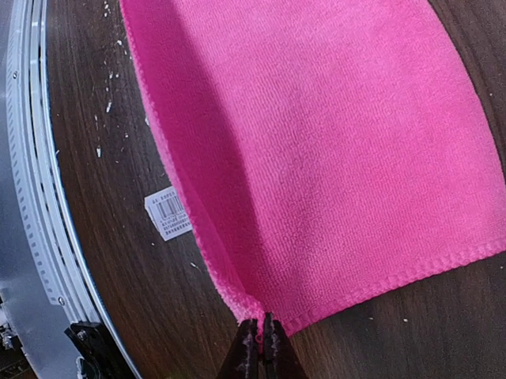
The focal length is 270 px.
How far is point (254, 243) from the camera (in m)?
0.121
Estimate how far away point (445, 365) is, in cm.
9.9
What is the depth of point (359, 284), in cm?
11.1
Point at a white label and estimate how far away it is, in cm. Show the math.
Position in the image: (164, 207)
Opposite edges: (157, 192), (177, 235)
Size in pixels = √((177 − 157)² + (235 − 192)²) = 47 px
Actual size ≈ 2.8 cm
Depth = focal length × actual size ÷ size in pixels = 270 × 2.8 ÷ 47 = 16.1 cm
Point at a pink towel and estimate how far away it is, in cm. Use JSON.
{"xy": [322, 133], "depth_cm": 11.1}
